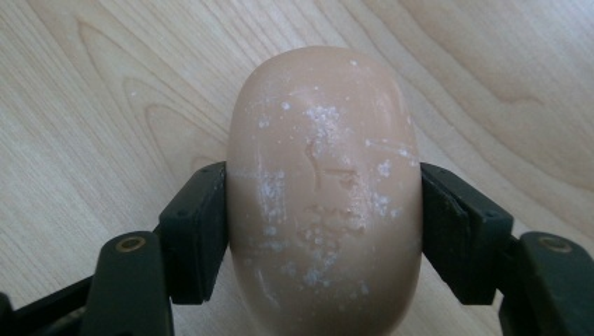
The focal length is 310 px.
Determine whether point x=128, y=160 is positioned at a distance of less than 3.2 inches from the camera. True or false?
False.
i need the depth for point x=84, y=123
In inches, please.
5.0
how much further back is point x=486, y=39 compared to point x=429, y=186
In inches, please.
2.0
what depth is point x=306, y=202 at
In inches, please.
2.7
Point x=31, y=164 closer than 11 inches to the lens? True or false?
True.
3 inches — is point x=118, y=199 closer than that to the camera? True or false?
False.
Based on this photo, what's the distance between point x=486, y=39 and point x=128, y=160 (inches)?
6.4
